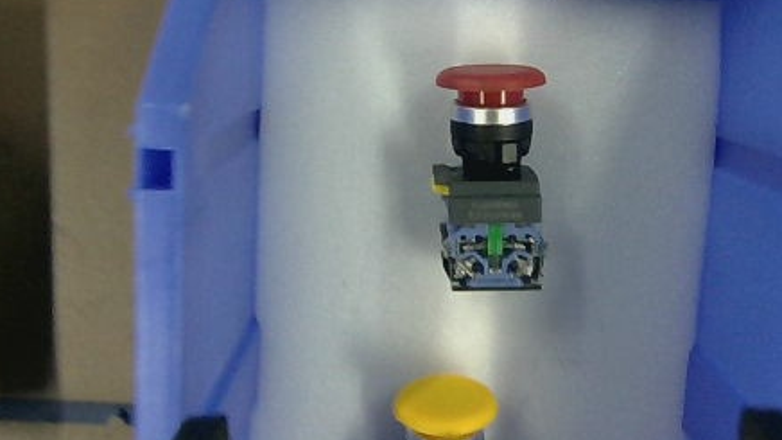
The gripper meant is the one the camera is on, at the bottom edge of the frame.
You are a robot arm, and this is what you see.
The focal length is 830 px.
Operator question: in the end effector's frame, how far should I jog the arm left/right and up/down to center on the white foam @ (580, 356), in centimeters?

Move 5.1 centimeters to the right and 4.9 centimeters down.

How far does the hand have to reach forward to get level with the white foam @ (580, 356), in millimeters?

164 millimeters in the pointing direction.

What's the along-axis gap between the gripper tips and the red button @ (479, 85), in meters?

The red button @ (479, 85): 0.125 meters.

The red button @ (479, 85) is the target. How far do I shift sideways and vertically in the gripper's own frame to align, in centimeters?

The sideways and vertical offset from the gripper's axis to the red button @ (479, 85) is 0.8 centimeters to the right and 6.0 centimeters up.

